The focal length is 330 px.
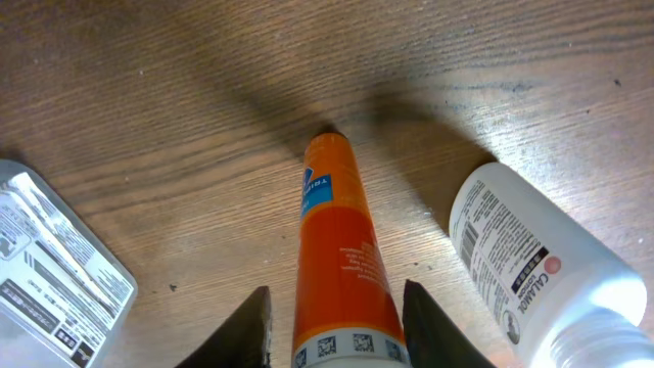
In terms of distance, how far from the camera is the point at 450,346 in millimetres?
62

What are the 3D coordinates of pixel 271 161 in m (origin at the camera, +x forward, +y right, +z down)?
(0.186, -0.029, -0.012)

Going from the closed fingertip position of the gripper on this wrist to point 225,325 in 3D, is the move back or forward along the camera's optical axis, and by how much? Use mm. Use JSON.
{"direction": "back", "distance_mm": 25}

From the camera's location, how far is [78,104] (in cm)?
16.7

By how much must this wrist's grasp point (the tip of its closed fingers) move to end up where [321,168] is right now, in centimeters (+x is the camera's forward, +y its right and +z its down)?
(4.8, -0.1, -4.1)

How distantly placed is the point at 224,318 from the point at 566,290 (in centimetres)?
21.3

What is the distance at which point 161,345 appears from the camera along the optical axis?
254 millimetres

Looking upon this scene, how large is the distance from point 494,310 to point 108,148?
213mm

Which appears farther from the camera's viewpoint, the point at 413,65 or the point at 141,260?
the point at 141,260

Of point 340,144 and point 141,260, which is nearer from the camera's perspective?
point 340,144

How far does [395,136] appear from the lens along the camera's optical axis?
0.598ft

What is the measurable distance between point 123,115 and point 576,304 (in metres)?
0.214

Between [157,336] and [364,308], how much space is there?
23.5cm

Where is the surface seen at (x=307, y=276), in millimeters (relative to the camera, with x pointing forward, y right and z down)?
(93, -5, 26)

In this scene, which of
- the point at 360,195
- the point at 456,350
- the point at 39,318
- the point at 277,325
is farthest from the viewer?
the point at 277,325

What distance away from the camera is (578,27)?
16.0 cm

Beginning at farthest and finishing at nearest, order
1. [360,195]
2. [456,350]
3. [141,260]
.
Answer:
[141,260] → [360,195] → [456,350]

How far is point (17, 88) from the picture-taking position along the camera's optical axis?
0.531ft

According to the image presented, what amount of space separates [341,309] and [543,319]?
9.2 centimetres

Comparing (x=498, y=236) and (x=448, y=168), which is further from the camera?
(x=448, y=168)

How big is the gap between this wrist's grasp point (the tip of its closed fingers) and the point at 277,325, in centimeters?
17.4

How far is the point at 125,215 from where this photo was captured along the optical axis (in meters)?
0.198

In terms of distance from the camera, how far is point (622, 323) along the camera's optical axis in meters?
0.109

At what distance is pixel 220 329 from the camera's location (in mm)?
68

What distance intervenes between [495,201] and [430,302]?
10.3cm

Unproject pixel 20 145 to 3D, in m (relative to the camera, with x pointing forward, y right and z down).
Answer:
(0.175, -0.162, -0.020)

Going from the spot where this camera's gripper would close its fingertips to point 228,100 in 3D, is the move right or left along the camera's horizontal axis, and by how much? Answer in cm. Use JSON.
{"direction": "left", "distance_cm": 4.9}
